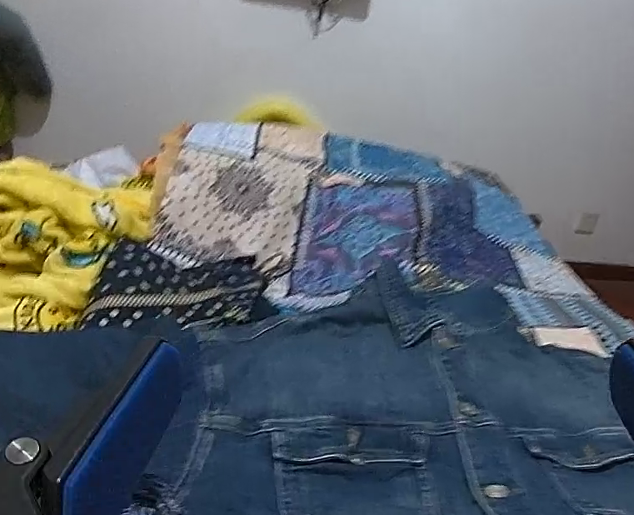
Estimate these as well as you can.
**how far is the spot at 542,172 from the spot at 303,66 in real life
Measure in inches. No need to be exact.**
37 inches.

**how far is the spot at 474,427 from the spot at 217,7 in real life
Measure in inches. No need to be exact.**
58 inches.

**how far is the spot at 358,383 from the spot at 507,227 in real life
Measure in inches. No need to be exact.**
24 inches.

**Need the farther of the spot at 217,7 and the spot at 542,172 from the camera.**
The spot at 542,172.

